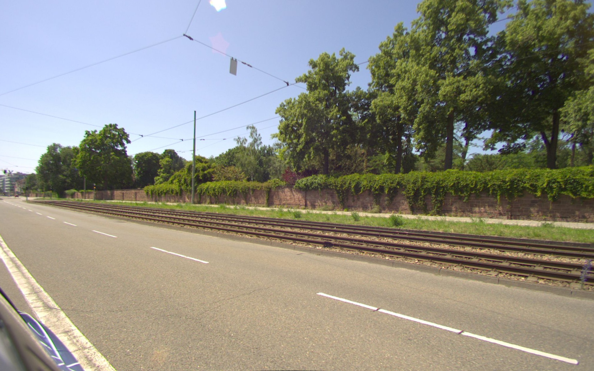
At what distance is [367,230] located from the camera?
11.9m

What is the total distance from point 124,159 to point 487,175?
6895cm

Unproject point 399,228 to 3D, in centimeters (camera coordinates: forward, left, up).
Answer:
(1266, -440, -175)

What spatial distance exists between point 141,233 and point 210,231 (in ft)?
7.96

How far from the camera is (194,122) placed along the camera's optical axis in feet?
129

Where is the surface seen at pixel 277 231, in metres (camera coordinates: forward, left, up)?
(12.70, 0.64, -1.89)

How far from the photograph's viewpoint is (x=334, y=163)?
36.1 meters

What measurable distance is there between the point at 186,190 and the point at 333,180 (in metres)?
23.5

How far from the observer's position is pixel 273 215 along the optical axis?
1928cm

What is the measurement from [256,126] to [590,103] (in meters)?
46.3

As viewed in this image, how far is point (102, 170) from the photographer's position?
213 feet

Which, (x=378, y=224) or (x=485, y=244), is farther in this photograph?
(x=378, y=224)

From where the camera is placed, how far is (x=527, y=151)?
51.6 m

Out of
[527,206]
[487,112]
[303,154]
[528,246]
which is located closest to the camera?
[528,246]

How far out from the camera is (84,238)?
9.80 meters

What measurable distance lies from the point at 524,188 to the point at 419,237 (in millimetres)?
10670

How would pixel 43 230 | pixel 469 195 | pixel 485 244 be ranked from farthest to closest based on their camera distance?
1. pixel 469 195
2. pixel 43 230
3. pixel 485 244

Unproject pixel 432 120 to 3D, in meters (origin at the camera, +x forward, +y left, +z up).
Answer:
(22.73, -10.34, 4.60)

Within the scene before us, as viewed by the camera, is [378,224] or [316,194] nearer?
[378,224]

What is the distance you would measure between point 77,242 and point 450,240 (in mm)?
11200

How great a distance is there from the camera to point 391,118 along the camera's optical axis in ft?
103

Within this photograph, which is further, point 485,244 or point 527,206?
point 527,206

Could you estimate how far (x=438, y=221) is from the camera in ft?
44.8
